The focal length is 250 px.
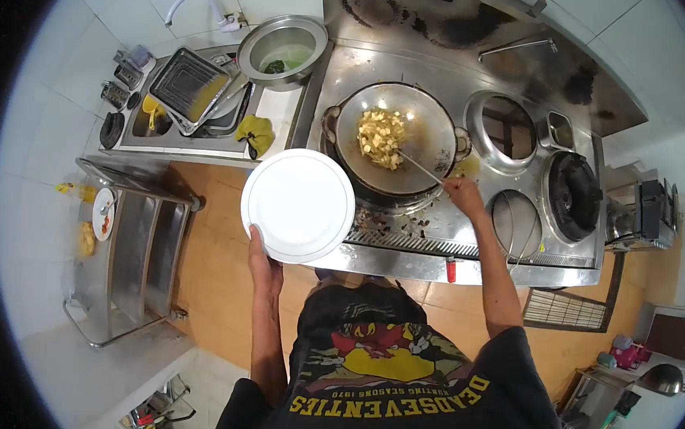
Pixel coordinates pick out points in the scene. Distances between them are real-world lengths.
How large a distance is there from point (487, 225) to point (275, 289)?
0.420 meters

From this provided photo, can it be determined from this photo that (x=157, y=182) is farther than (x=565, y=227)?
Yes

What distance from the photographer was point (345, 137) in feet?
2.043

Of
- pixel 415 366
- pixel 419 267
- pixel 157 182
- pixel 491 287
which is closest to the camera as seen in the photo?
pixel 415 366

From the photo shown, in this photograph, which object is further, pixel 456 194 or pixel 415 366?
pixel 456 194

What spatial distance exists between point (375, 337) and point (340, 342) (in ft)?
0.200

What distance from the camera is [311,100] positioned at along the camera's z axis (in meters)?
0.685

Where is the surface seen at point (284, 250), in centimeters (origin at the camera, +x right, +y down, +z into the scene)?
(-11.6, 7.1, 47.4)

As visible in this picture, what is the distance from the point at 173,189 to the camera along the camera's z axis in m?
1.211

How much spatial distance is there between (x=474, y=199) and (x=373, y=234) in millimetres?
311

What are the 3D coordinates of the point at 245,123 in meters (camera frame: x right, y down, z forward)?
(-0.331, -0.301, 0.744)

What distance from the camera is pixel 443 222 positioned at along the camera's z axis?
68.5 centimetres

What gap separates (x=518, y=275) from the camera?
62.5 cm

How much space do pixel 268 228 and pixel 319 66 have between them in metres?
0.535

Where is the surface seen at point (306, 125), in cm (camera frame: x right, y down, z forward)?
(-11.0, -26.2, 68.9)

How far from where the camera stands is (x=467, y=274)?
644 millimetres

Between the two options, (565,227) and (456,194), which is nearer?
(456,194)

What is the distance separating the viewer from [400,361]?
0.301 meters

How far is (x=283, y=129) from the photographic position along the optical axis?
0.757m

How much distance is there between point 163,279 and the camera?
45.49 inches

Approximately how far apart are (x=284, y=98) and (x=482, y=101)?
26.92 inches

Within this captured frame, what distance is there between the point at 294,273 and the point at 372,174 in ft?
3.416

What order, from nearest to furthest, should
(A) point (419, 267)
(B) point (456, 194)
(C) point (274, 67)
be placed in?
(B) point (456, 194)
(A) point (419, 267)
(C) point (274, 67)
